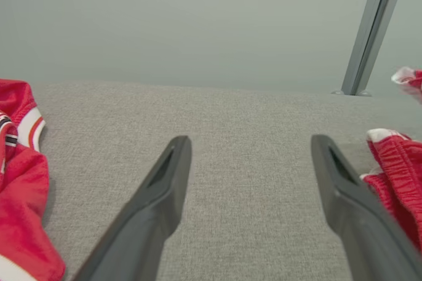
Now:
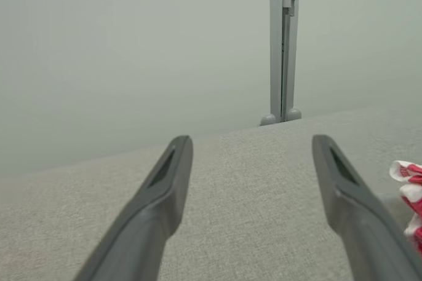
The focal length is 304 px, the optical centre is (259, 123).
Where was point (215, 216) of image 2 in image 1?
[299, 154]
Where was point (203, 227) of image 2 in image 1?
[288, 160]
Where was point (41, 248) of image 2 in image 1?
[144, 140]
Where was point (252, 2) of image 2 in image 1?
out of view
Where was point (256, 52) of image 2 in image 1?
[345, 24]
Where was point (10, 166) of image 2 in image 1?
[99, 79]
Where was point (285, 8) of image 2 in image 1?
out of view
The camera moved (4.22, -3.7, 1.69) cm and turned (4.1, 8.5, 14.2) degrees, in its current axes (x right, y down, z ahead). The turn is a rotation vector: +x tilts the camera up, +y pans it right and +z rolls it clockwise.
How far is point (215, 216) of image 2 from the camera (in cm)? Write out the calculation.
Match in image 1: (299, 154)
Lens distortion: small
With the camera's turn undone = (299, 154) rotated by (-4.1, -8.5, -14.2) degrees = (263, 170)
Shift in x = 263 - 215 = 48 px
Pixels from centre = 263 - 259 = 4 px
Depth = (focal length × move right - pixels from centre × move ahead) / shift = (304 × 4.22 - 4 × 1.69) / 48 = (1282.88 - 6.76) / 48 = 1276.12 / 48 = 26.6 cm
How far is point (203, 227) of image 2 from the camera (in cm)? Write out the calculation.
Match in image 1: (288, 160)
Lens distortion: small
With the camera's turn undone = (288, 160) rotated by (-4.1, -8.5, -14.2) degrees = (254, 179)
Shift in x = 254 - 203 = 51 px
Pixels from centre = 254 - 259 = -5 px
Depth = (focal length × move right - pixels from centre × move ahead) / shift = (304 × 4.22 - (-5) × 1.69) / 51 = (1282.88 - (-8.45)) / 51 = 1291.33 / 51 = 25.3 cm
